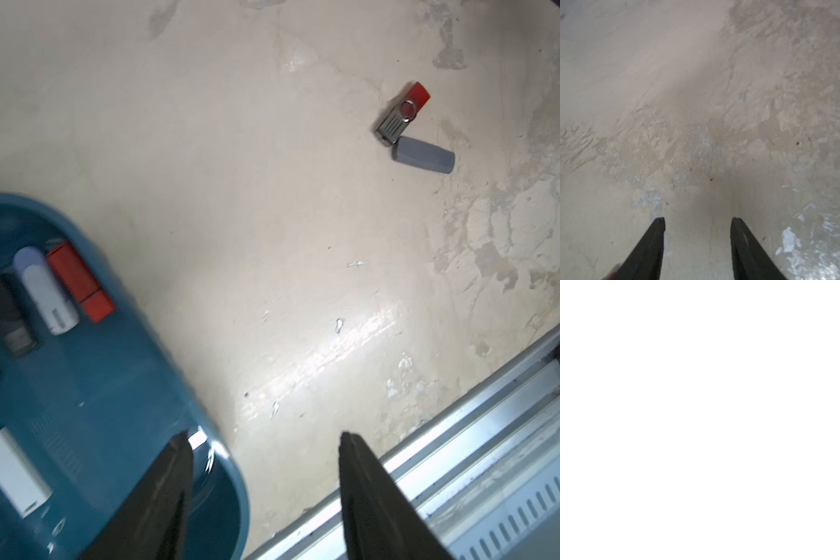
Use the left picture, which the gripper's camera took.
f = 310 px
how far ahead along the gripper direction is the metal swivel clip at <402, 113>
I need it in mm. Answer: 222 millimetres ahead.
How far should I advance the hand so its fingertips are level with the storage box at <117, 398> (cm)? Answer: Around 10.2 centimetres to go.
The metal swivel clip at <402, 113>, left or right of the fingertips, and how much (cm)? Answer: Just about 10.8 centimetres to the right.
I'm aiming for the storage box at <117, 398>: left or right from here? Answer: It's left for the storage box at <117, 398>.
